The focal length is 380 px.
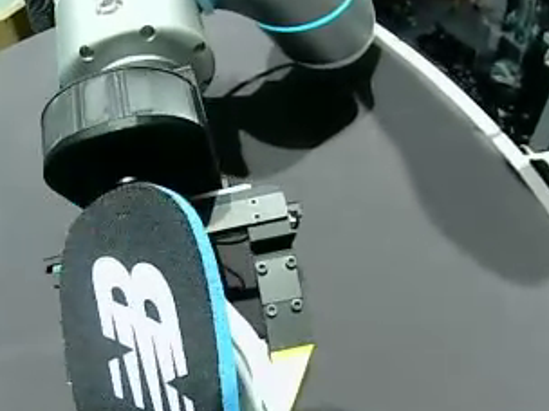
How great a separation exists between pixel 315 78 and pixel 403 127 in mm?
115

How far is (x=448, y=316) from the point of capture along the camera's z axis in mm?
236

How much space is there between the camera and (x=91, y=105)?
0.390ft

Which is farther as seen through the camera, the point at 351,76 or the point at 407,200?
the point at 351,76

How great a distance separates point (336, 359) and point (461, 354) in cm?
8.8

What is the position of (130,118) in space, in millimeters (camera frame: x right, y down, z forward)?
(-45, -31, 119)

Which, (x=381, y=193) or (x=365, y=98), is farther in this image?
(x=365, y=98)

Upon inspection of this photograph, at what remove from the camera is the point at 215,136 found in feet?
1.15

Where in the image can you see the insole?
[154,383]

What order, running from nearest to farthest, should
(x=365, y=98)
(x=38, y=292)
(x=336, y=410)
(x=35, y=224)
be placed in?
1. (x=336, y=410)
2. (x=38, y=292)
3. (x=35, y=224)
4. (x=365, y=98)

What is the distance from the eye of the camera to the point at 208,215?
176mm

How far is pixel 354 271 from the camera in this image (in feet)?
0.84

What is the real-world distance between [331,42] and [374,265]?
17.1 centimetres

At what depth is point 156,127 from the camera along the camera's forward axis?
123 mm

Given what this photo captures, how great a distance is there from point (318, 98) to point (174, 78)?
276 mm

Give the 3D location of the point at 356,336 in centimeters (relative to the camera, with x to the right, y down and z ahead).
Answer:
(5.4, 7.8, 22.6)

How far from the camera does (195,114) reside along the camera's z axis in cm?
13.6

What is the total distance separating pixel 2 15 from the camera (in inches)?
86.12
